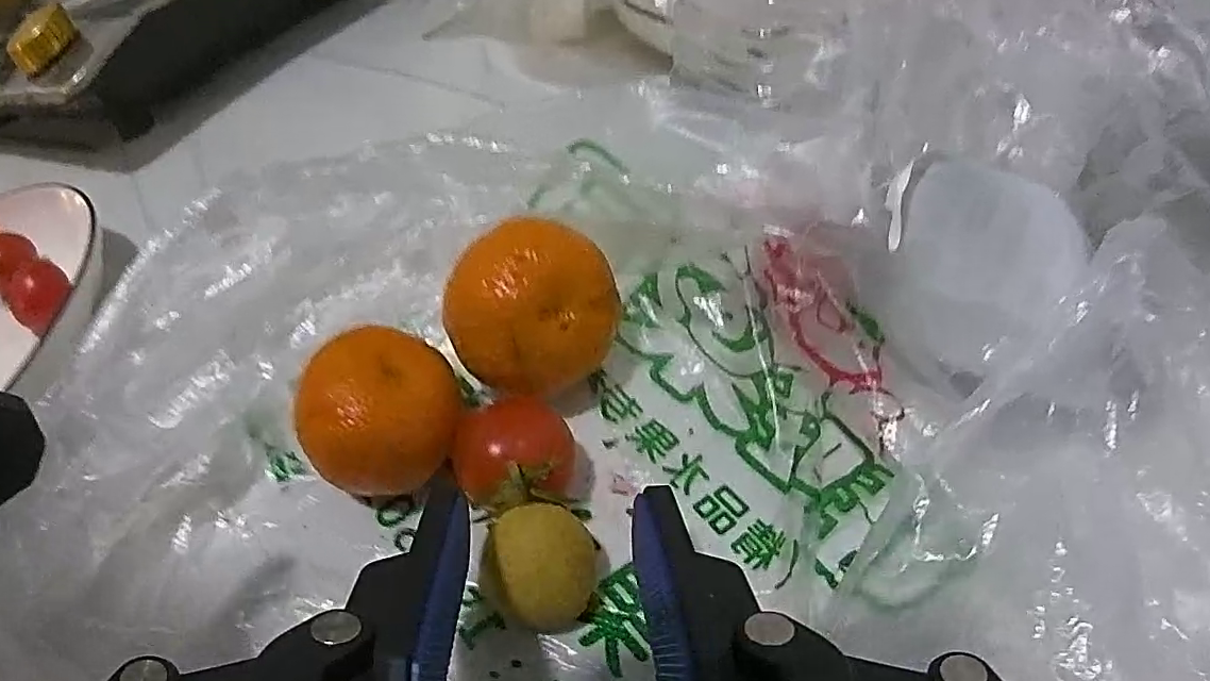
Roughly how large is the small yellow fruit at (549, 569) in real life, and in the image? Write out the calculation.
Real span ~ 2.4 cm
Endpoints: (484, 556), (599, 579)
Apparent span = sqrt((599 - 484)**2 + (579 - 556)**2) = 117 px
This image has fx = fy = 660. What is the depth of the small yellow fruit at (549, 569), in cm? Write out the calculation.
Depth = focal length * real span / apparent span = 660 * 2.4 / 117 = 13.5 cm
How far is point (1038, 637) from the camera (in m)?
0.097
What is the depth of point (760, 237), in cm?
15.6
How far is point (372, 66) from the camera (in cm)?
34.5
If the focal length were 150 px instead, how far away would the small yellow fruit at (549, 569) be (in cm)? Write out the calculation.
Depth = focal length * real span / apparent span = 150 * 2.4 / 117 = 3.1 cm
